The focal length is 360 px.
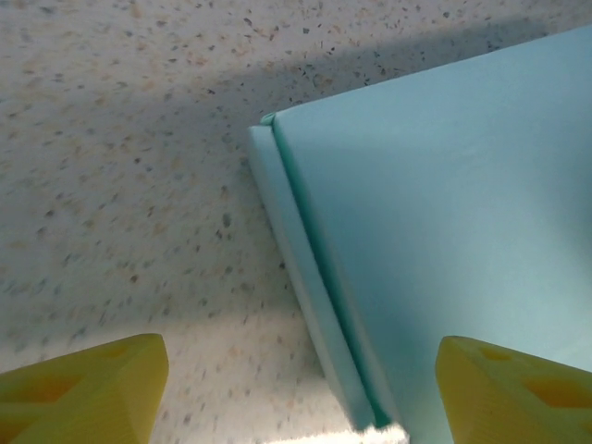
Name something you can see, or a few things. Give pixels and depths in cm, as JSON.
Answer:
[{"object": "box", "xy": [444, 232], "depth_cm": 11.4}]

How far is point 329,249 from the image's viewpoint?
111mm

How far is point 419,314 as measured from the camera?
0.109 meters

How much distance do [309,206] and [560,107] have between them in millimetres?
100

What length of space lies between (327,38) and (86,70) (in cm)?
10.2

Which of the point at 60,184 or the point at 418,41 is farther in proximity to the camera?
the point at 418,41

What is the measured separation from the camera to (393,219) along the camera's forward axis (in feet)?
0.370

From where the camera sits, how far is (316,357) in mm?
150

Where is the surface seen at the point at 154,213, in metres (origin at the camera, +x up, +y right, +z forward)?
(0.003, -0.055, 0.140)

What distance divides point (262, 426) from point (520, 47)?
0.578 feet

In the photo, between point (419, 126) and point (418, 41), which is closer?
point (419, 126)

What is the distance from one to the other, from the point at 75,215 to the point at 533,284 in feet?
0.533

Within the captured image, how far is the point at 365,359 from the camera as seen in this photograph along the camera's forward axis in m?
0.111

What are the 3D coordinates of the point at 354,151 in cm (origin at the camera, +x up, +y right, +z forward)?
(2.2, 1.9, 11.5)

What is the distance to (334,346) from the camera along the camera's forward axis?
0.114m

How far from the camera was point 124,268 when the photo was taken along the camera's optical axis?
0.136 m

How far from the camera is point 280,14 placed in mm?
158
